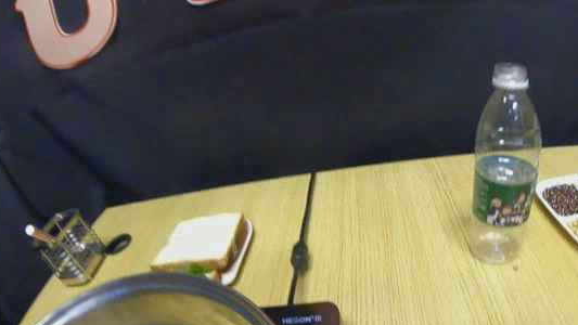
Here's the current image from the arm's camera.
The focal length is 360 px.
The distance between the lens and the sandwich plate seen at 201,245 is 37.8 cm.
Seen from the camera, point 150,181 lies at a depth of 69.4 cm.
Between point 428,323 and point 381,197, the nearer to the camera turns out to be point 428,323.
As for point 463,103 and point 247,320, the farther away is point 463,103.
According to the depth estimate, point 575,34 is 42.4 cm from the camera.
